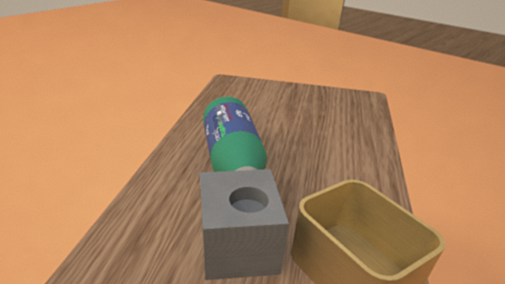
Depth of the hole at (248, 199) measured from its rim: 1.3 centimeters
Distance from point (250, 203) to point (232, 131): 9.3 centimeters
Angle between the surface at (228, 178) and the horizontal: 0°
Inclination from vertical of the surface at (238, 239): 0°
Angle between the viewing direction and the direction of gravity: 59°
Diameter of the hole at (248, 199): 2.9 centimeters
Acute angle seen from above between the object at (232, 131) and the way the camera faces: 14°
